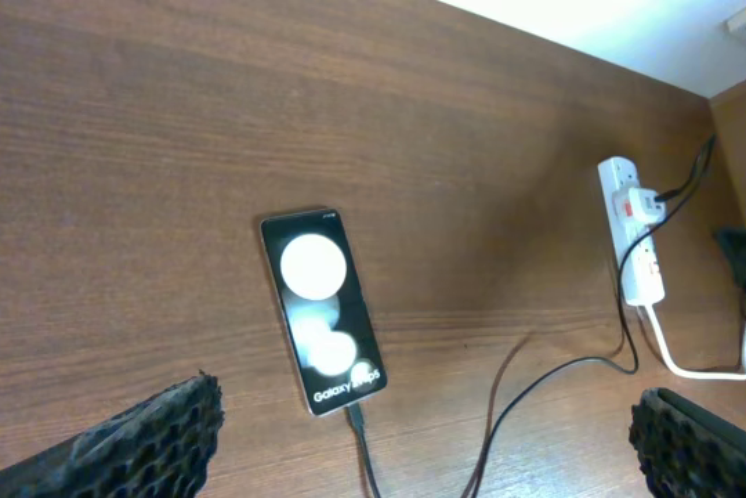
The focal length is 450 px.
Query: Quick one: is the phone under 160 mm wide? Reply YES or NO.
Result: YES
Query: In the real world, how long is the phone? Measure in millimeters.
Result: 166 mm
